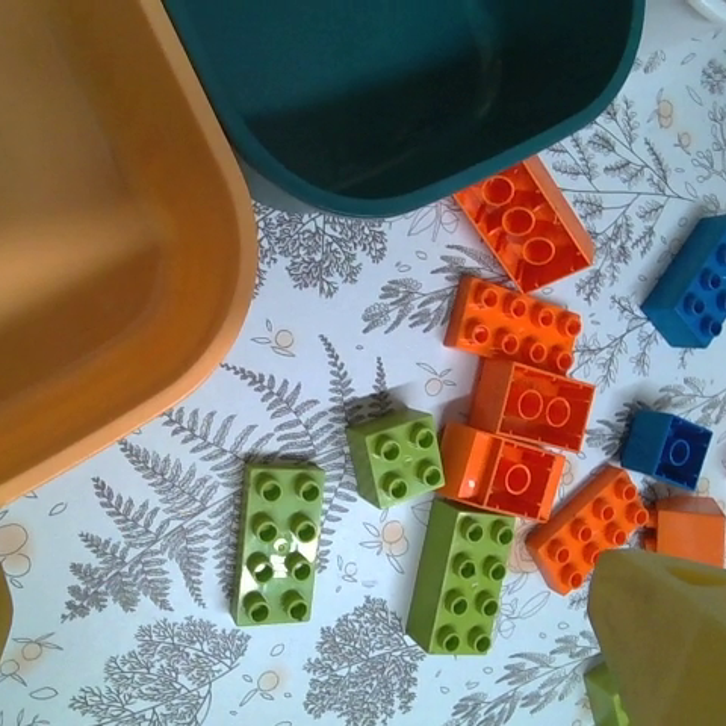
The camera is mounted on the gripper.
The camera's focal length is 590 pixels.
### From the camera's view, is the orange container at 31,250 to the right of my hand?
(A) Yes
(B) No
B

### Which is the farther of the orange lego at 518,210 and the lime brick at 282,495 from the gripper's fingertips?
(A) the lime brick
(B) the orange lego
B

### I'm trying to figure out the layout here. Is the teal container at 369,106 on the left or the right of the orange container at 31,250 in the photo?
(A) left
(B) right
B

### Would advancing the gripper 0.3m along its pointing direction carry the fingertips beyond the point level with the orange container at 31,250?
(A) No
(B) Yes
B

